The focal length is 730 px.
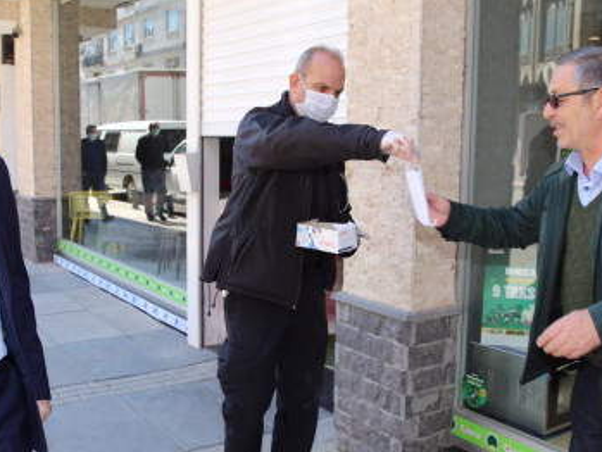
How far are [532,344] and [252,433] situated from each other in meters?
1.33

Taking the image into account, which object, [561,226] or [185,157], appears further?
[185,157]

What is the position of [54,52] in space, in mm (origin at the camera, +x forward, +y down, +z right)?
(10280, -2438, -3472)

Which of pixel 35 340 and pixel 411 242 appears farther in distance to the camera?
pixel 411 242

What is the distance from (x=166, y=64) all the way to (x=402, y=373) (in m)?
4.89

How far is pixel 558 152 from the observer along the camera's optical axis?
3.92m

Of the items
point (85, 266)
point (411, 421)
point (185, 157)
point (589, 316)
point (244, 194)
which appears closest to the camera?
point (589, 316)

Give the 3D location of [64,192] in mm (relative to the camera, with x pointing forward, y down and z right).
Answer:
(10572, -487, -3435)

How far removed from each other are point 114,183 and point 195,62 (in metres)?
4.09

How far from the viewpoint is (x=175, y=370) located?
228 inches

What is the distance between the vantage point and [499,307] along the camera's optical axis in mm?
3961

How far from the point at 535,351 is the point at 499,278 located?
1414 mm

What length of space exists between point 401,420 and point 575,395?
1362 mm

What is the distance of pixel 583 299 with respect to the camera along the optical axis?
246cm

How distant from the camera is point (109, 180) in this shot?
9.97 m

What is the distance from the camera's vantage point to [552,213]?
2.56 m

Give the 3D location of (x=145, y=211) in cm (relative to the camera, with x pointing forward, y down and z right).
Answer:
(878, -18, -187)

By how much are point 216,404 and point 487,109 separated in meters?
2.69

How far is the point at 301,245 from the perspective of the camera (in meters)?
3.03

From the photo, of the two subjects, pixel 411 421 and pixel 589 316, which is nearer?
pixel 589 316

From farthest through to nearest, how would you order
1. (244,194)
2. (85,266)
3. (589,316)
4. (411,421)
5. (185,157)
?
1. (85,266)
2. (185,157)
3. (411,421)
4. (244,194)
5. (589,316)

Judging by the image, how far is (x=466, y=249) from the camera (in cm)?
387

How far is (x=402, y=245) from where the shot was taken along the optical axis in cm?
369
